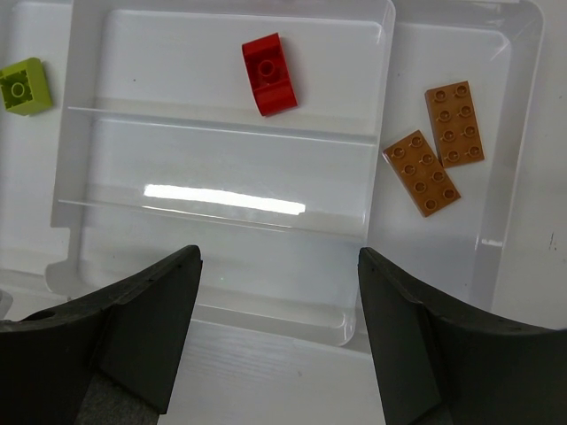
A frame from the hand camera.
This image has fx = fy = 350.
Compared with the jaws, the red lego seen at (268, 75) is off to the left.
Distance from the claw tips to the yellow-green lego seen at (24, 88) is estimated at 31.4 centimetres.
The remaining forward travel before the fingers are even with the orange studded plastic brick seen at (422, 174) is 11.6 centimetres.
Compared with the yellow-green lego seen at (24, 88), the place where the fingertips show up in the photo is lower.
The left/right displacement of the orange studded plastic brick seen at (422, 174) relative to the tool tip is 10.8 centimetres right.
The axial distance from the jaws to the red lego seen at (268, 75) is 17.7 centimetres.
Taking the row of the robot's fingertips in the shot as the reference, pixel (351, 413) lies below it.
